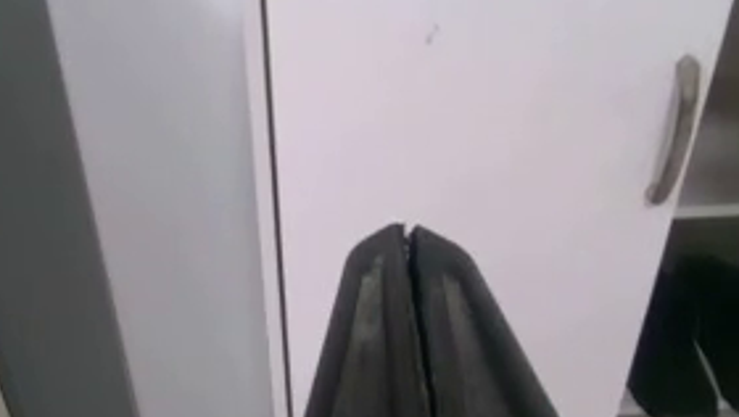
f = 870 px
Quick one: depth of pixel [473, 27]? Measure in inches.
about 17.2 inches

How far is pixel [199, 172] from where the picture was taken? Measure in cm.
about 76.1 centimetres

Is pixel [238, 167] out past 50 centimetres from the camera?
yes

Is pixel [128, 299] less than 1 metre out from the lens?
yes

